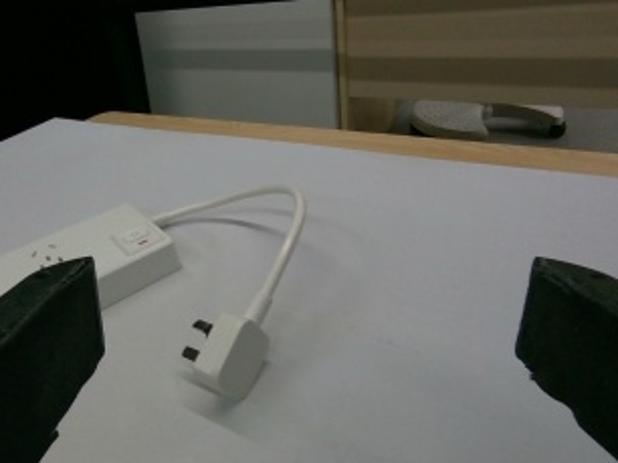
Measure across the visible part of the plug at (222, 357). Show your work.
Physical size ≈ 3.5 cm
Opposite edges: (210, 387), (239, 319)
Apparent size = √((239 − 210)² + (387 − 319)²) = 74 px
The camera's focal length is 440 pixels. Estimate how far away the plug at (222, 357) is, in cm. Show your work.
Distance = focal length × physical size / apparent size = 440 × 3.5 / 74 = 20.8 cm
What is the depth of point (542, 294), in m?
0.082
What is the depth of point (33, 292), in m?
0.075
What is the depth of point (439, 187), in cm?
37.3
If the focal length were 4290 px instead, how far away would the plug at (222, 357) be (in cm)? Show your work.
Distance = focal length × physical size / apparent size = 4290 × 3.5 / 74 = 202.9 cm
